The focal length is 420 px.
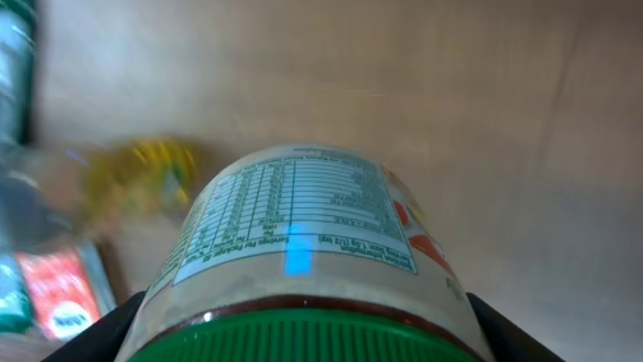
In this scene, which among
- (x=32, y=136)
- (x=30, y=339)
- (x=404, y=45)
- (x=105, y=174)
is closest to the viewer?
(x=105, y=174)

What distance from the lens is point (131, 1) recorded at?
29.7cm

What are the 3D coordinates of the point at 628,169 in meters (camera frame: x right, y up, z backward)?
(0.203, 0.008, -0.279)

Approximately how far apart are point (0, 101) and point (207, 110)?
0.160 m

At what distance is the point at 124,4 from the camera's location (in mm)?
298

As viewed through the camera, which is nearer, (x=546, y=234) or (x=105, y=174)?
(x=105, y=174)

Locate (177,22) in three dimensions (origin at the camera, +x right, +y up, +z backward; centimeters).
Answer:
(-10.6, 11.7, -29.6)

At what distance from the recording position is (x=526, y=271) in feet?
0.969

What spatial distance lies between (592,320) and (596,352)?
23 millimetres

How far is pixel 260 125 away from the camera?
300mm

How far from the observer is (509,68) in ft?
0.911

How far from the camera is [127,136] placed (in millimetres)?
311

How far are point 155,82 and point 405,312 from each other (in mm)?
292

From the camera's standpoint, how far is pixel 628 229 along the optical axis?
0.934 feet

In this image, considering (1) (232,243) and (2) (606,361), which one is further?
(2) (606,361)

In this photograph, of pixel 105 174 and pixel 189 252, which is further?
pixel 105 174

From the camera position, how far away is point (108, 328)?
7.3cm

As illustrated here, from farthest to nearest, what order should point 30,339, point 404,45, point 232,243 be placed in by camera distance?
point 30,339
point 404,45
point 232,243

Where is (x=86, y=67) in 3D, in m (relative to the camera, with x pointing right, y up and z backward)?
(-0.181, 0.087, -0.307)

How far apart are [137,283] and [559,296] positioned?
12.32 inches

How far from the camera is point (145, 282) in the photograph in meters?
0.326

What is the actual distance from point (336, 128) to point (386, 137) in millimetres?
36

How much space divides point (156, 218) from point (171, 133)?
0.219 ft
